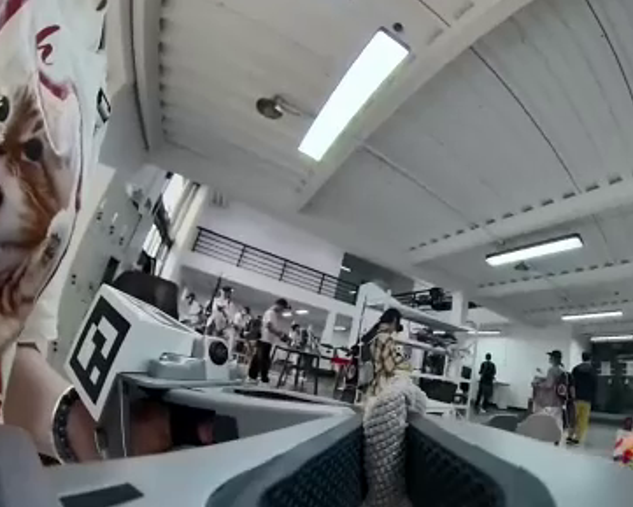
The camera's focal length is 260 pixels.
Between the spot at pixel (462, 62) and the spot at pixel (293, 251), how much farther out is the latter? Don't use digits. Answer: Four hundred ninety-eight centimetres.
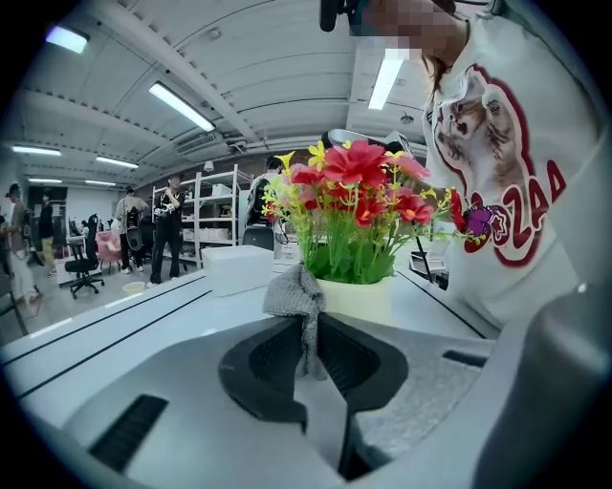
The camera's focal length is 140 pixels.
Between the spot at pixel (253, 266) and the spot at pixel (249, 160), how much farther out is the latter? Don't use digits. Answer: Two hundred seventy-two centimetres.
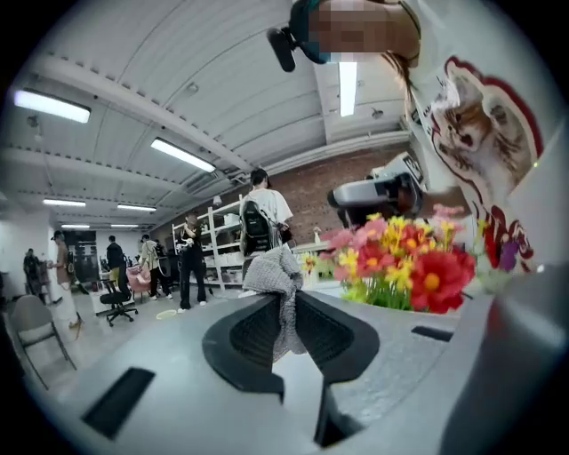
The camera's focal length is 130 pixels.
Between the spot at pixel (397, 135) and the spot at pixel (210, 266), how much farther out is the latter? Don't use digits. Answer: One hundred five centimetres.
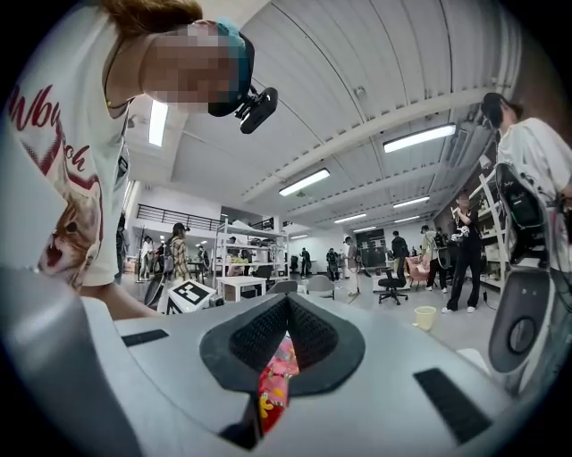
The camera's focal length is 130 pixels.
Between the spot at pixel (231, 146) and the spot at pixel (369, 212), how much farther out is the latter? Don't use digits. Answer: Two hundred ninety-three centimetres.
